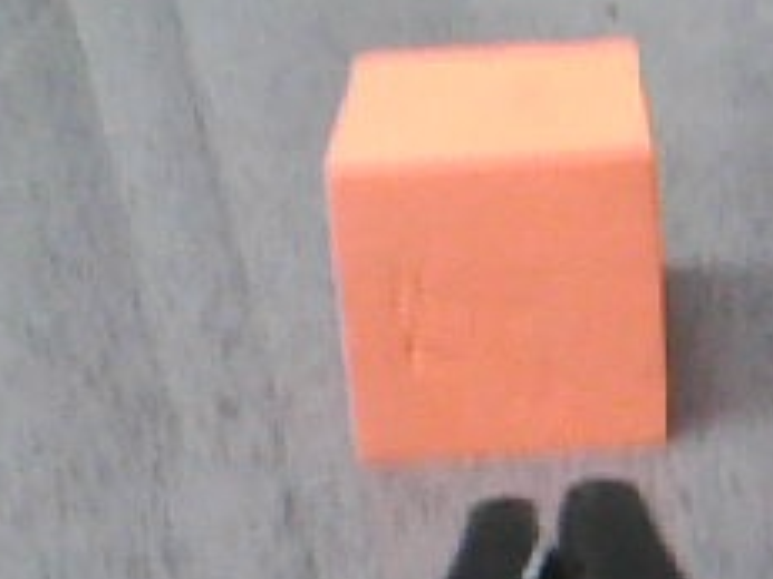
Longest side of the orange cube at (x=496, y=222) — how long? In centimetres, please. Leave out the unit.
8.4

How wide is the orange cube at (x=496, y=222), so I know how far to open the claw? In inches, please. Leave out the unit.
2.3

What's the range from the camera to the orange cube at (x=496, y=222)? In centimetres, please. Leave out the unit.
29.8

